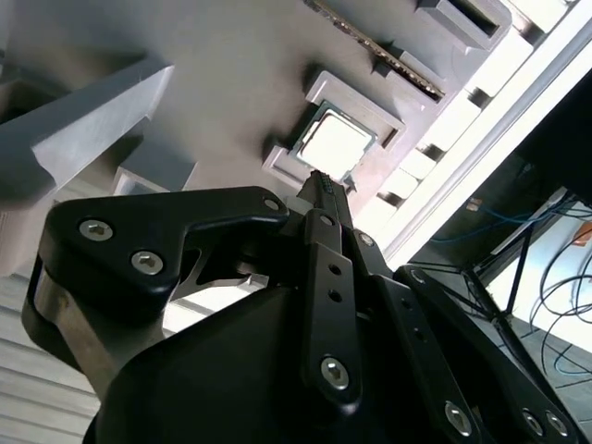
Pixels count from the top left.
In the real scene, the memory stick at (375,51) and point (498,364) are separated by 0.146 m, point to point.
Looking at point (178,234) and the memory stick at (375,51), what sits nearer the lens is point (178,234).
Looking through the camera, point (498,364) is about 0.092 m away.
Going straight from point (279,15) to point (540,235) covers 1.259 m.
